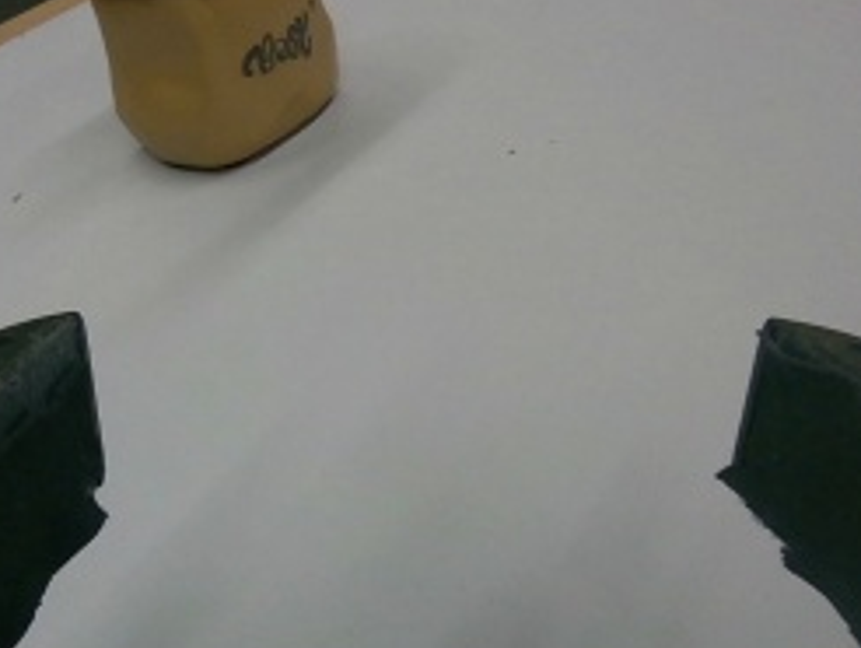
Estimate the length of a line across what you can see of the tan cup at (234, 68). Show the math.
Actual span ≈ 8.0 cm
Opposite edges: (110, 68), (337, 68)
Apparent span = 337 − 110 = 227 px
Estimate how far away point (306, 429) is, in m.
0.181
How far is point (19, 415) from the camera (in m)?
0.080
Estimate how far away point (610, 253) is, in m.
0.207
